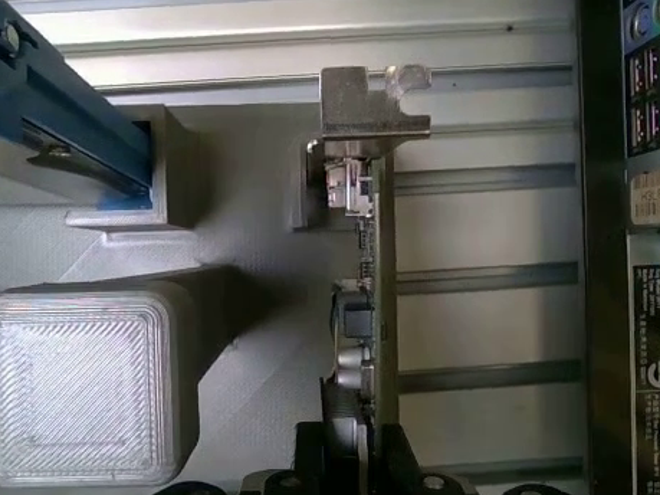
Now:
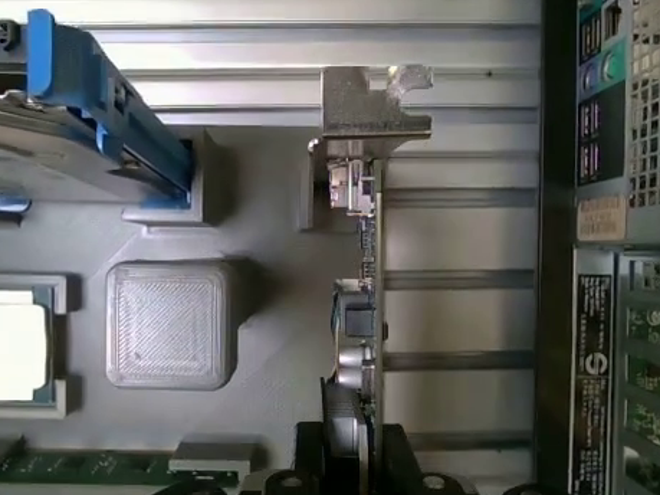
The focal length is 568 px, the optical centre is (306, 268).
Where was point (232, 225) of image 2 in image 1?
[211, 226]
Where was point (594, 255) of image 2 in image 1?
[652, 241]
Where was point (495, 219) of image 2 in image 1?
[527, 203]
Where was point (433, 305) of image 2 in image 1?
[456, 311]
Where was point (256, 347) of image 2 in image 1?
[246, 373]
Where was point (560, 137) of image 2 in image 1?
[604, 99]
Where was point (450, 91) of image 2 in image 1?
[465, 51]
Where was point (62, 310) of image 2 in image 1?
hidden
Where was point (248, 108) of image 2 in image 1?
[222, 84]
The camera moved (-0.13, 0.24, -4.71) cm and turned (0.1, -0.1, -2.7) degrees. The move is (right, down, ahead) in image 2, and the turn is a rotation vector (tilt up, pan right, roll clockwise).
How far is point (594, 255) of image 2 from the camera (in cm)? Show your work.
Same point in image 1: (652, 241)
Lens distortion: small
Without the rotation = (652, 241) rotated by (-0.1, 0.1, 2.7) degrees = (654, 258)
Disparity in x = 654 - 594 = 60 px
Pixels from centre = 654 - 306 = 348 px
Depth = (focal length · move right - pixels from centre · move ahead) / disparity = (568 · (-0.13) - 348 · (-4.71)) / 60 = (-73.84 - (-1639.08)) / 60 = 1565.24 / 60 = 26.1 cm
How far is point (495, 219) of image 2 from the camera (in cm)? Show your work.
Same point in image 1: (527, 203)
Lens distortion: small
Without the rotation = (527, 203) rotated by (-0.1, 0.1, 2.7) degrees = (531, 214)
Disparity in x = 531 - 495 = 36 px
Pixels from centre = 531 - 306 = 225 px
Depth = (focal length · move right - pixels from centre · move ahead) / disparity = (568 · (-0.13) - 225 · (-4.71)) / 36 = (-73.84 - (-1059.75)) / 36 = 985.91 / 36 = 27.4 cm
